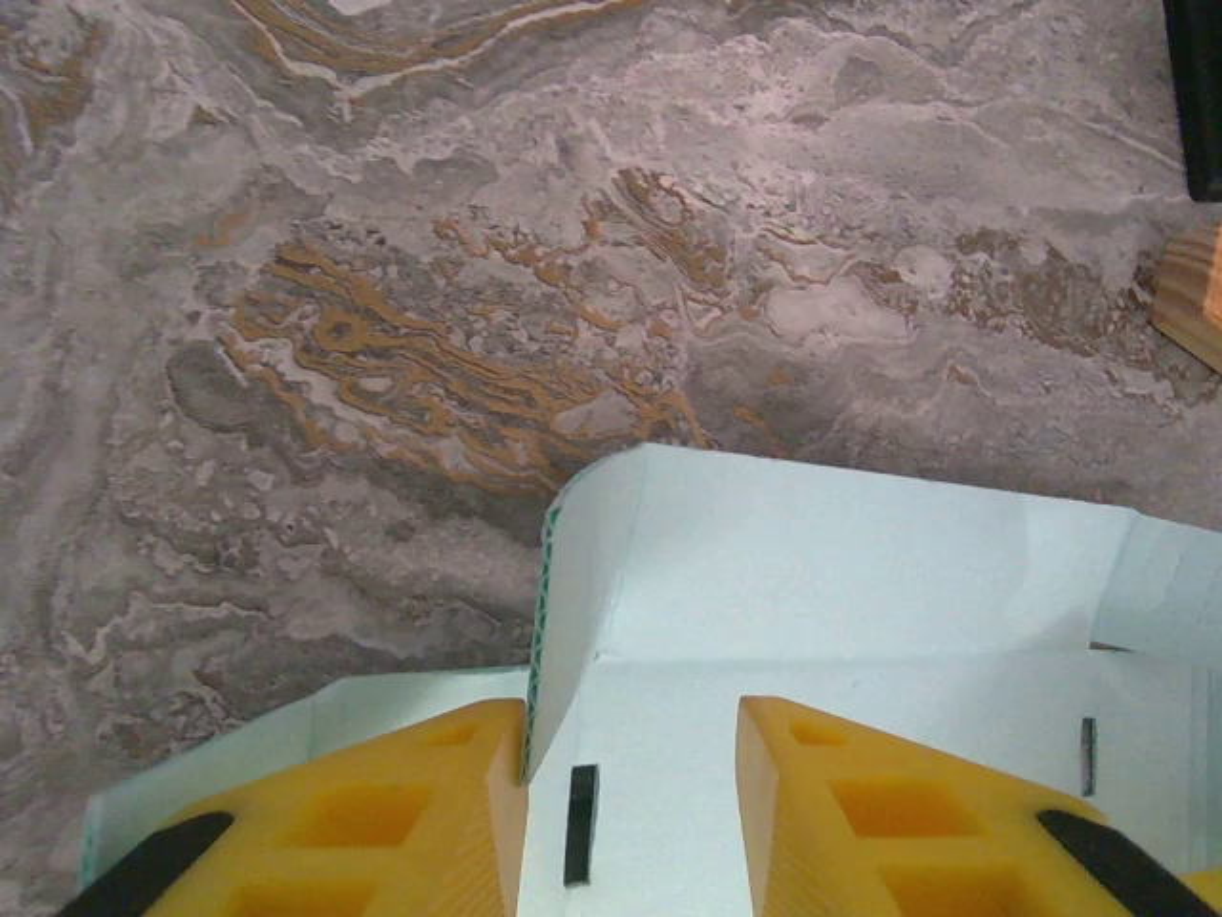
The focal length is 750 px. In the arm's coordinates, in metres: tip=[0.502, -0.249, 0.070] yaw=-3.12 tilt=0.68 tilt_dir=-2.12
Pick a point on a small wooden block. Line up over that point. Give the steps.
Small wooden block: pixel (1186, 314)
Going straight down, the gripper lands at: (537, 685)
Error right in the picture ≈ 0.185 m
Error up in the picture ≈ 0.087 m
Picture right, in the arm's axes = (cos(yaw), sin(yaw)) = (cos(-3.12), sin(-3.12)) = (-1.000, -0.022)
Picture up, in the arm's axes = (-sin(yaw), cos(yaw)) = (0.022, -1.000)
Move = error right · picture right + error up · picture up = 0.185 · (-1.000, -0.022) + 0.087 · (0.022, -1.000) = (-0.183, -0.091) m
New position = tip + move = (0.502, -0.249) + (-0.183, -0.091) = (0.319, -0.340) m
Distance to move = √((-0.183)² + (-0.091)²) = 0.204 m
Already lined up (within 0.02 m)? 0.204 ≥ 0.02, so no
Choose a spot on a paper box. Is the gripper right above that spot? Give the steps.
Paper box: pixel (930, 612)
Going straight down, the gripper lands at: (537, 685)
Error right in the picture ≈ 0.096 m
Error up in the picture ≈ 0.008 m
Picture right, in the arm's axes = (cos(yaw), sin(yaw)) = (cos(-3.12), sin(-3.12)) = (-1.000, -0.022)
Picture up, in the arm's axes = (-sin(yaw), cos(yaw)) = (0.022, -1.000)
Move = error right · picture right + error up · picture up = 0.096 · (-1.000, -0.022) + 0.008 · (0.022, -1.000) = (-0.096, -0.010) m
New position = tip + move = (0.502, -0.249) + (-0.096, -0.010) = (0.406, -0.259) m
Distance to move = √((-0.096)² + (-0.010)²) = 0.097 m
Lined up (within 0.02 m)? 0.097 ≥ 0.02, so no
